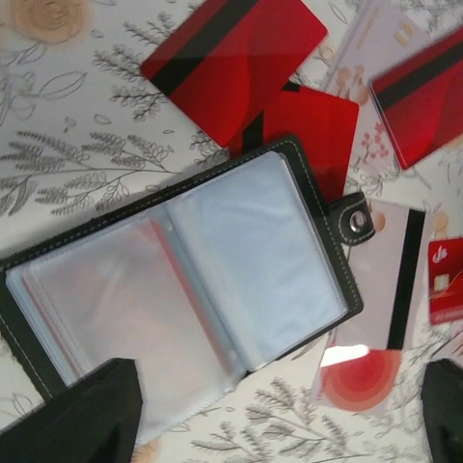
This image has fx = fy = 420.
- Suppose a robot must pull the credit cards at pixel <434, 92>, not push it, so it lines up with the image centre. Which side of the credit cards at pixel <434, 92> should the gripper hold, right or left?
- left
- From the viewpoint of someone looking out from the camera, is the credit cards at pixel <434, 92> on their left or right?
- right
